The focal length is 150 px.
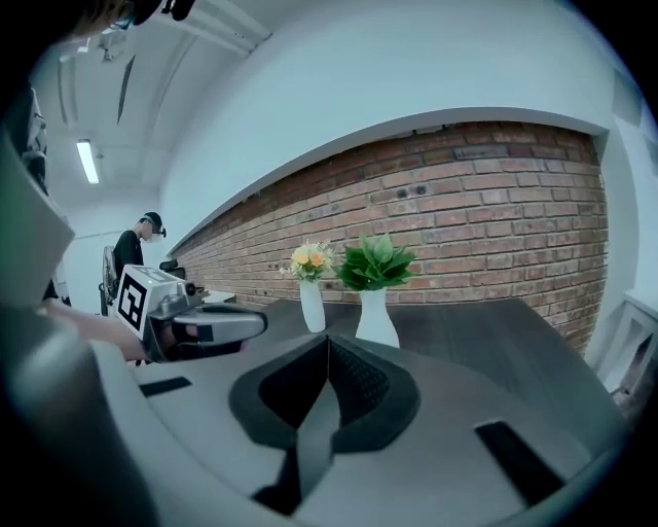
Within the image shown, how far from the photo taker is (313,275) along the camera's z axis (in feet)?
1.52

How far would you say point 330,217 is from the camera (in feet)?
2.29

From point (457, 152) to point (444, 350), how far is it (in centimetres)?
66.4

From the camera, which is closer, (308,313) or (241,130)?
(308,313)

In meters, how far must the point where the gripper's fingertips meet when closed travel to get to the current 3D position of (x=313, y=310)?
0.43

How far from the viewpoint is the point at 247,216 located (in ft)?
3.22

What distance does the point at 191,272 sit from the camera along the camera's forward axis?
1855mm

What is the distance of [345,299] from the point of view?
733 mm

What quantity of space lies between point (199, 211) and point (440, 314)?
70.15 inches

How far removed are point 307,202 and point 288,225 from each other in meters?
0.17

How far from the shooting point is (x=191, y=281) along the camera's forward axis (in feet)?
6.34

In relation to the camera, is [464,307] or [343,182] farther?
[343,182]

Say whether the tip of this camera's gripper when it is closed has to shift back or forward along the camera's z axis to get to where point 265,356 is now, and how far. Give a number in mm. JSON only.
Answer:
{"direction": "back", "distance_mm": 37}

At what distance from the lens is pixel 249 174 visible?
722mm

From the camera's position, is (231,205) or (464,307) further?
(231,205)

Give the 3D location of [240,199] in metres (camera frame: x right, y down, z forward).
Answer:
(-0.568, -0.393, 0.882)

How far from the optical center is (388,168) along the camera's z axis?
54.2 cm

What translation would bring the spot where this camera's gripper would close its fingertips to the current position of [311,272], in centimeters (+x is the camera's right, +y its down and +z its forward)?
(-4.6, -1.7, 35.7)

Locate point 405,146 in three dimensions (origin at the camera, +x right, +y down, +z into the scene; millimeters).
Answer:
(301, -445, 492)

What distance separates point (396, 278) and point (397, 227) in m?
0.39

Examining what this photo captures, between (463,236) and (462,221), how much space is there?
0.173 feet

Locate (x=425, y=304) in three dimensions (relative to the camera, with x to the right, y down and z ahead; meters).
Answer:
(0.394, 0.179, 0.563)

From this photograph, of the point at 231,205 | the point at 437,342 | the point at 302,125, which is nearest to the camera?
the point at 437,342

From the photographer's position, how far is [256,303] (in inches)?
43.39

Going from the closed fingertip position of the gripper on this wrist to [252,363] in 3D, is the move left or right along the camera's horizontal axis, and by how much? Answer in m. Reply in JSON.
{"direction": "left", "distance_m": 0.028}

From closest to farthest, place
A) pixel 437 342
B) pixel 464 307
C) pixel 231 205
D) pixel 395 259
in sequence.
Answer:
pixel 395 259, pixel 437 342, pixel 464 307, pixel 231 205

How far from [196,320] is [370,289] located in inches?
10.71
